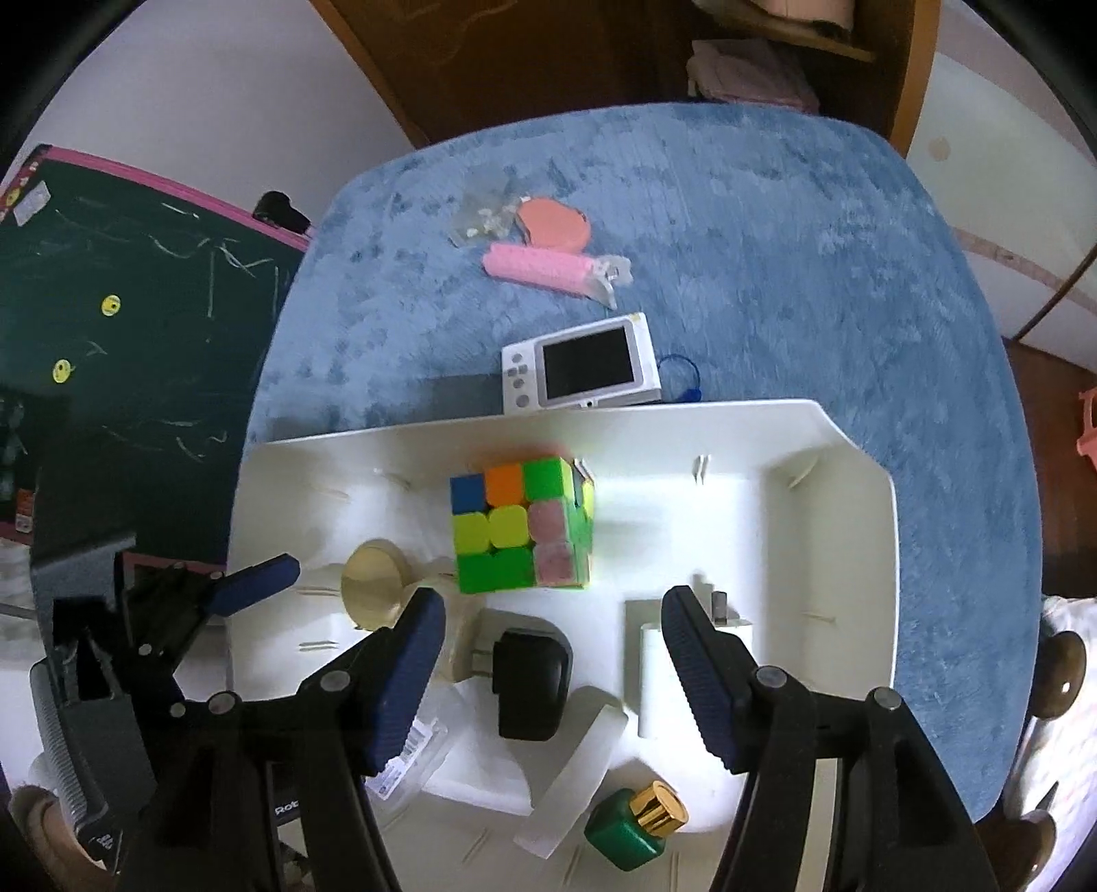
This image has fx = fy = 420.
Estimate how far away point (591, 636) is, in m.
0.21
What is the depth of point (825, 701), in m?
0.07
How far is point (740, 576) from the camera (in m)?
0.20
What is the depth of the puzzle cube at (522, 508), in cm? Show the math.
True size ≈ 5.3 cm
Edges: (520, 463), (528, 587)
Apparent size = √((528 − 520)² + (587 − 463)²) = 124 px
Depth = focal length × true size ÷ apparent size = 420 × 5.3 ÷ 124 = 18.0 cm
